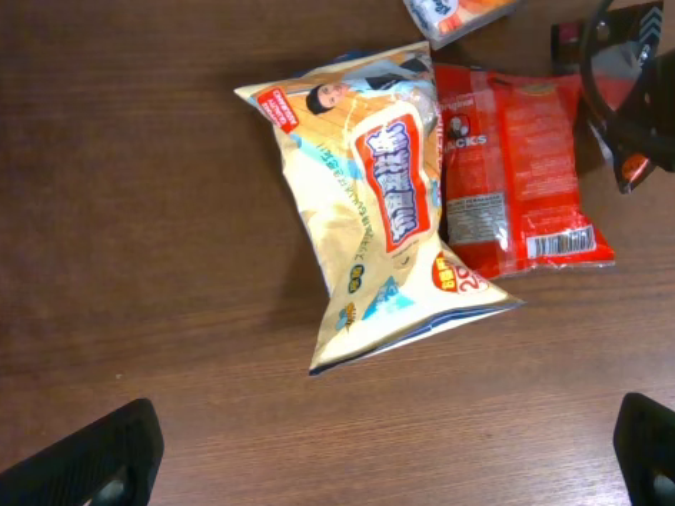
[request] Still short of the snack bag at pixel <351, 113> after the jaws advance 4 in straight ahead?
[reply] Yes
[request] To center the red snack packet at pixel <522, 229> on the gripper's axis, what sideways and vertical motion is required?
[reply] Right: 3.3 in, down: 1.7 in
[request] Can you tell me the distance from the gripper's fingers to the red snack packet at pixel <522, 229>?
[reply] 9.0 in
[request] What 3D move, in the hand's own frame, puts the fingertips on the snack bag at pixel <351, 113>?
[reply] Left: 1.0 in, up: 1.1 in, forward: 8.8 in
